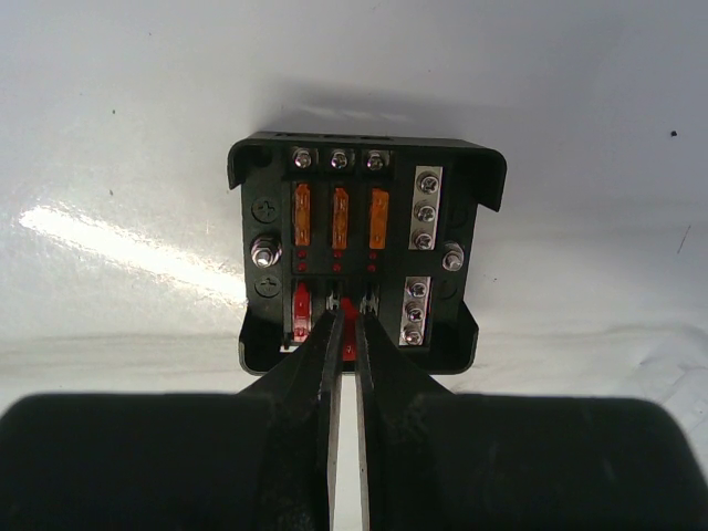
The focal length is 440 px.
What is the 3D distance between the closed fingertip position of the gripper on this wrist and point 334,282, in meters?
0.014

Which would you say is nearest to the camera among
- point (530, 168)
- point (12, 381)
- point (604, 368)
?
point (530, 168)

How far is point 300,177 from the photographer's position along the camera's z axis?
14.1cm

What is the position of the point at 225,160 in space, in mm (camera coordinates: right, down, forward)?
(-49, -40, 160)

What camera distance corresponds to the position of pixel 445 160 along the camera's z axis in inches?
5.55

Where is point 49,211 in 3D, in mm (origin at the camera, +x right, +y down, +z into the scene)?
(-117, -21, 163)

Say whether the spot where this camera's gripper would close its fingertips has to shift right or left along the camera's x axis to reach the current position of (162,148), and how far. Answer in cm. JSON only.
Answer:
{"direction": "left", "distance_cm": 6.5}

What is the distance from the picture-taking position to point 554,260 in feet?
0.616

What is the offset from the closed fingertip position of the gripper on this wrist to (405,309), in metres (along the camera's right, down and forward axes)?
(0.023, -0.003, 0.011)

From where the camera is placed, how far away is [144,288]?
17.8 cm

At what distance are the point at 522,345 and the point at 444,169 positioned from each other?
0.347ft

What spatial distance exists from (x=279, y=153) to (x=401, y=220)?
0.149 feet

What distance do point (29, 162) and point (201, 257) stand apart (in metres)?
0.068

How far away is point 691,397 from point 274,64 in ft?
0.855

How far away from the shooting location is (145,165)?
0.159 m

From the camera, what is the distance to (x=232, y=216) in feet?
0.553

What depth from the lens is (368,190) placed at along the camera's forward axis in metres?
0.142

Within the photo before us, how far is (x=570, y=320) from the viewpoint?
7.93 inches

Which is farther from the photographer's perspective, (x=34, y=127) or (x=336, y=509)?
(x=336, y=509)

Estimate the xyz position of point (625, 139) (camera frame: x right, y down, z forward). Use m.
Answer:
(0.106, -0.051, 0.169)

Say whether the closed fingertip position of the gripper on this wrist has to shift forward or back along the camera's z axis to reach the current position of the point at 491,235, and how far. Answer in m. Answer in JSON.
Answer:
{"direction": "forward", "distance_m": 0.032}

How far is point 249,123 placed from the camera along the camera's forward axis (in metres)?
0.156

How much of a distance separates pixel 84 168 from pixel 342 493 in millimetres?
202

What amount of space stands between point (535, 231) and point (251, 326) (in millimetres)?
122

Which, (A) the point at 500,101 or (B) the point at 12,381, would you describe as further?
(B) the point at 12,381

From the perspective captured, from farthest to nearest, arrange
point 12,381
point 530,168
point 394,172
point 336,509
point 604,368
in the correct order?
point 336,509 → point 604,368 → point 12,381 → point 530,168 → point 394,172

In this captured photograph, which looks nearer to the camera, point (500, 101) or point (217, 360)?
point (500, 101)
